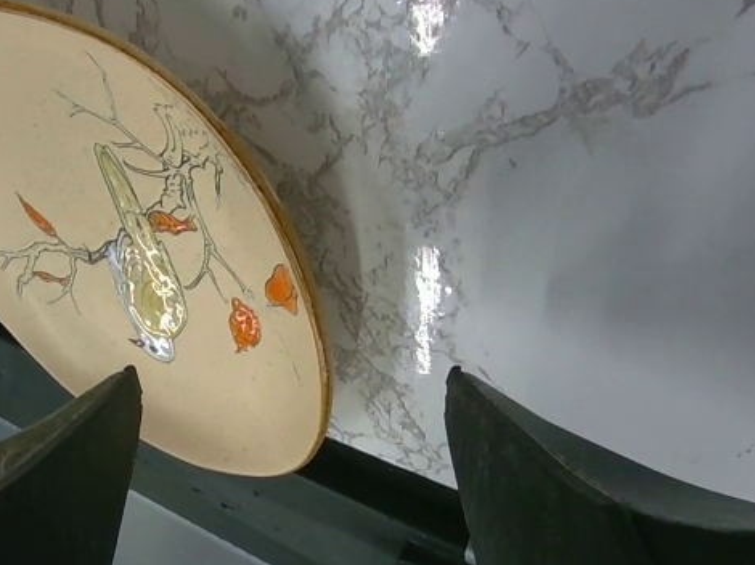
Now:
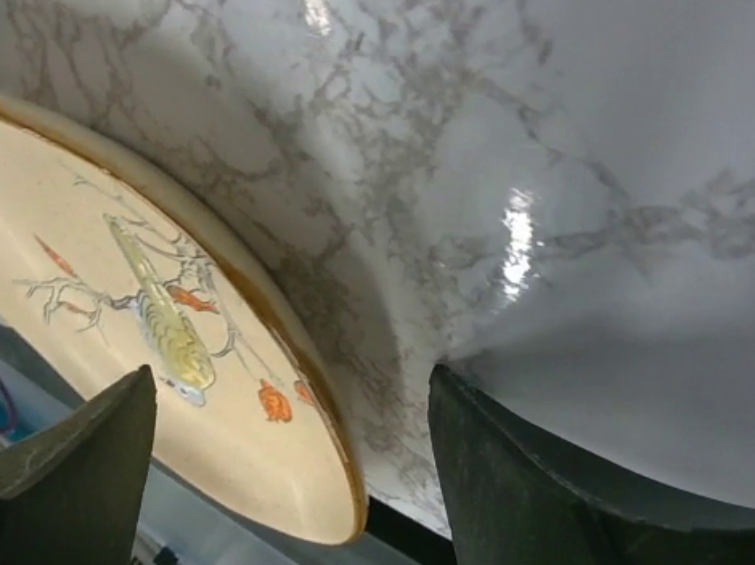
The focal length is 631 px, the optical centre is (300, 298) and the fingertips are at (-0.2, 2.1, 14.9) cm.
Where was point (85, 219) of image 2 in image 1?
[74, 157]
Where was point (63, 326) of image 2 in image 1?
[35, 299]
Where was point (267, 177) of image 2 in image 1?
[276, 100]
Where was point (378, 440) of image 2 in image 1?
[348, 368]
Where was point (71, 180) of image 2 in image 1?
[67, 111]
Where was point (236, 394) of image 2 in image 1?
[207, 329]
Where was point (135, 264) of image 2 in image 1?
[118, 197]
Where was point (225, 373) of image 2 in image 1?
[197, 306]
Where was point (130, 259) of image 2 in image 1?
[114, 193]
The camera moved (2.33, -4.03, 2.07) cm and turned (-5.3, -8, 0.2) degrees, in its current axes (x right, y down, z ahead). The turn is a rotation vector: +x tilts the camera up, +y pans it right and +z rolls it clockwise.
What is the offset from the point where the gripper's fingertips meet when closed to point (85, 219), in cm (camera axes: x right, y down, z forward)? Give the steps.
In image 1: (74, 157)
Lens distortion: small
With the camera's turn undone = (74, 157) rotated by (5.3, 8, -0.2) degrees = (164, 102)
Shift in y = 102 - 219 = -117 px
Pixels from centre = 102 - 298 = -196 px
Depth = (focal length * move down - pixels from centre * move ahead) / shift = (631 * (-4.03) - (-196) * 2.07) / (-117) = (-2542.93 - (-405.72)) / (-117) = -2137.21 / (-117) = 18.3 cm
Right of the camera = (x - centre x) * depth / focal length = (85 - 300) * 18.3 / 631 = -6.2 cm
Down from the camera = (y - centre y) * depth / focal length = (219 - 298) * 18.3 / 631 = -2.3 cm
From the fingertips = (right, down, depth) - fingertips = (-6.2, -2.3, 18.3) - (-0.2, 2.1, 14.9) = (-6.0, -4.4, 3.4) cm
Between the fingers? no
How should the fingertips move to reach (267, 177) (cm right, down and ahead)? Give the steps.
In image 1: (276, 100)
Lens distortion: small
With the camera's turn undone = (276, 100) rotated by (5.3, 8, -0.2) degrees = (364, 33)
Shift in y = 33 - 177 = -144 px
Pixels from centre = 33 - 298 = -265 px
Depth = (focal length * move down - pixels from centre * move ahead) / shift = (631 * (-4.03) - (-265) * 2.07) / (-144) = (-2542.93 - (-548.55)) / (-144) = -1994.38 / (-144) = 13.8 cm
Right of the camera = (x - centre x) * depth / focal length = (267 - 300) * 13.8 / 631 = -0.7 cm
Down from the camera = (y - centre y) * depth / focal length = (177 - 298) * 13.8 / 631 = -2.6 cm
From the fingertips = (right, down, depth) - fingertips = (-0.7, -2.6, 13.8) - (-0.2, 2.1, 14.9) = (-0.5, -4.7, -1.1) cm
Between the fingers? no
